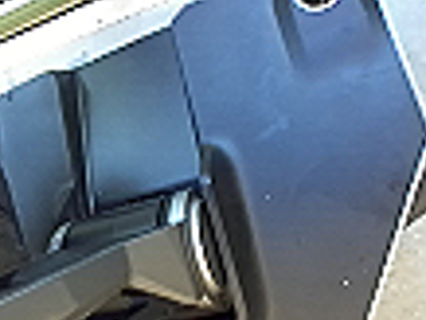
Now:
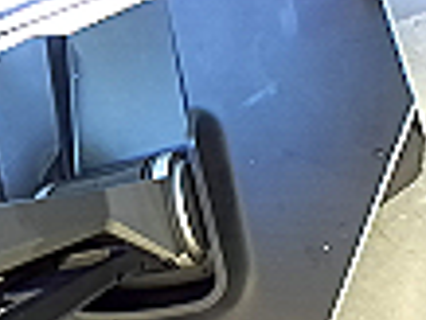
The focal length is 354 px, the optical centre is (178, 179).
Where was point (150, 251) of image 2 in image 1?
[171, 299]
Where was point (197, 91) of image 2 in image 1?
[208, 126]
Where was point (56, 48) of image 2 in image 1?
[66, 84]
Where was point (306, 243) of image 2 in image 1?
[326, 279]
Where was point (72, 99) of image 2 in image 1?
[84, 133]
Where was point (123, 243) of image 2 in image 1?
[146, 295]
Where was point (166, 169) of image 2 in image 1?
[182, 211]
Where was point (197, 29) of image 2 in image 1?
[206, 64]
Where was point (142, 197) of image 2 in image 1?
[161, 246]
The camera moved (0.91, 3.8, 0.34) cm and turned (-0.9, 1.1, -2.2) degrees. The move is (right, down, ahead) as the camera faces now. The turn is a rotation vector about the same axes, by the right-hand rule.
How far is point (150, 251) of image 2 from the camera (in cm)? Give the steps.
Same point in image 1: (171, 299)
Lens distortion: small
Corrected for the turn = (171, 299) rotated by (0.9, -1.1, 2.2) degrees = (160, 292)
Shift in y = 292 - 251 = 41 px
Pixels from centre = 292 - 179 = 113 px
Depth = (focal length · move down - pixels from centre · move ahead) / shift = (354 · 3.8 - 113 · 0.34) / 41 = (1345.2 - 38.42) / 41 = 1306.78 / 41 = 31.9 cm
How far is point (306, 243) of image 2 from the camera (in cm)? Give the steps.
Same point in image 1: (326, 279)
Lens distortion: small
Corrected for the turn = (326, 279) rotated by (0.9, -1.1, 2.2) degrees = (314, 278)
Shift in y = 278 - 243 = 35 px
Pixels from centre = 278 - 179 = 99 px
Depth = (focal length · move down - pixels from centre · move ahead) / shift = (354 · 3.8 - 99 · 0.34) / 35 = (1345.2 - 33.66) / 35 = 1311.54 / 35 = 37.5 cm
